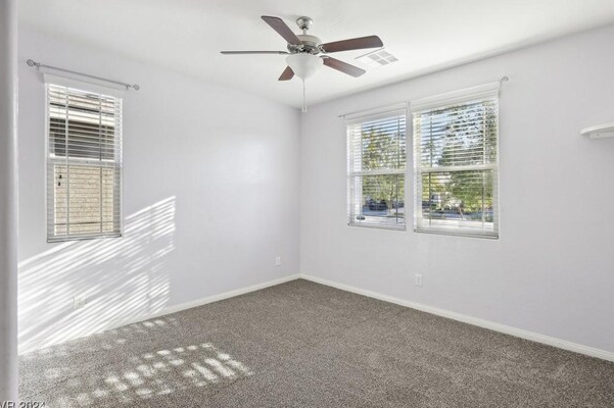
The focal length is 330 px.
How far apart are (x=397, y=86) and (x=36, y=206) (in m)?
3.84

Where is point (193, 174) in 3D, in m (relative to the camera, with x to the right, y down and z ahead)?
(-1.33, -0.34, 3.88)

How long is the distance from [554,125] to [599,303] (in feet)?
4.95

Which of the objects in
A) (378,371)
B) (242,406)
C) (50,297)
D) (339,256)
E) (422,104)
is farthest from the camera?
(339,256)

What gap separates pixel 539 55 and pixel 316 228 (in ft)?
10.8

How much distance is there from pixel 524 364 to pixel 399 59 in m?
2.89

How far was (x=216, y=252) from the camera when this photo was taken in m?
4.10

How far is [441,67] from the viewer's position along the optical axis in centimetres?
345

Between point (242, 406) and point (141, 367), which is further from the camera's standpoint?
point (141, 367)

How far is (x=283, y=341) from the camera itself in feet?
9.77

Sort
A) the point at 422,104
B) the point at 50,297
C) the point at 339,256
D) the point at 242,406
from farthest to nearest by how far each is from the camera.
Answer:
1. the point at 339,256
2. the point at 422,104
3. the point at 50,297
4. the point at 242,406

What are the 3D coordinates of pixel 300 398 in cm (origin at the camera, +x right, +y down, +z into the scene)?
(-4, 126, 214)

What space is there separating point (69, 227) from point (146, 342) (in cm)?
125

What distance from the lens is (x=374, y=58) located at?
3206 millimetres

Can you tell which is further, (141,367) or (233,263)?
(233,263)

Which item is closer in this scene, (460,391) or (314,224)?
(460,391)

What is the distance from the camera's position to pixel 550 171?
2.82 m

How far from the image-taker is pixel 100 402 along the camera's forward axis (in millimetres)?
2120

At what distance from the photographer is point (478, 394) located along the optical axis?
7.08 ft

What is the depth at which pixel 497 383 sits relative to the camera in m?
2.28

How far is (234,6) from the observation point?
2367mm

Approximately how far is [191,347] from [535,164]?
3.44m

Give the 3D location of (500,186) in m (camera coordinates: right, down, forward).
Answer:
(1.87, -0.17, 3.13)
